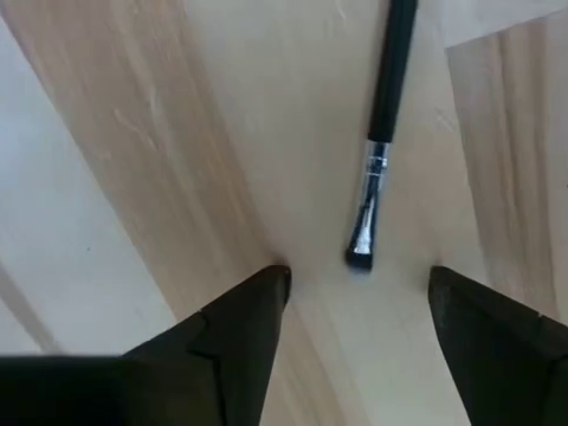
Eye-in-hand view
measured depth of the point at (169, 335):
69 mm
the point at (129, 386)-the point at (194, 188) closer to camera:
The point at (129, 386)
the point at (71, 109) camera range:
93 mm
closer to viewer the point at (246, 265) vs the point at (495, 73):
The point at (495, 73)
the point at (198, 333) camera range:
69 mm
